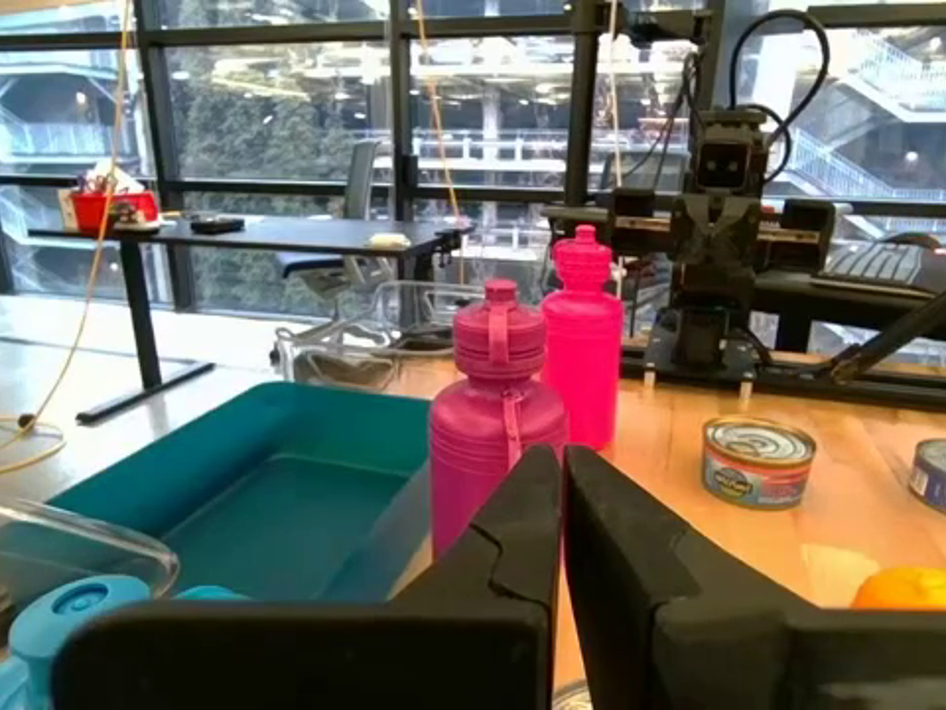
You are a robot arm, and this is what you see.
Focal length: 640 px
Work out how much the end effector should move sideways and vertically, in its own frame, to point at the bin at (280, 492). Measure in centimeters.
Go 17.6 cm to the left and 21.1 cm down.

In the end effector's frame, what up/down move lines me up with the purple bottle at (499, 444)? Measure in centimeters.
Move the gripper 8.7 cm down.

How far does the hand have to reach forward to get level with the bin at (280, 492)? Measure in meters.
0.338 m or so.

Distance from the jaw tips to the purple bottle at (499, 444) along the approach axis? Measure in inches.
About 7.0 in.

